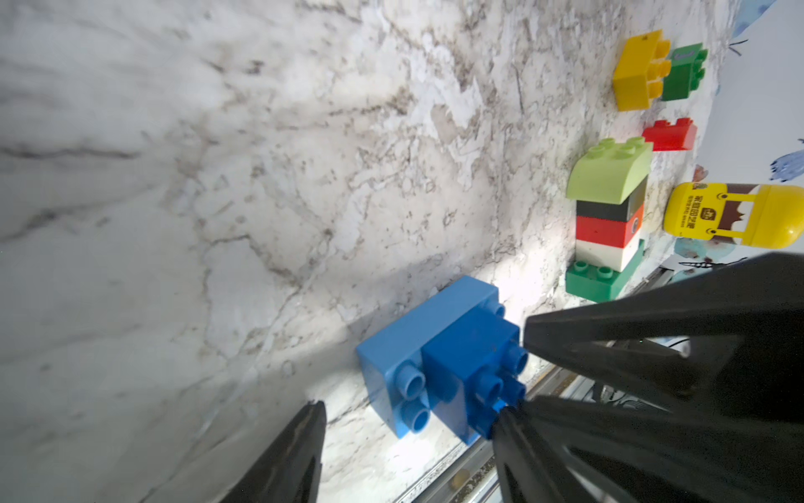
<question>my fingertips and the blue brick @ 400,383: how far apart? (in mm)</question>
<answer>Distance is 12 mm.</answer>
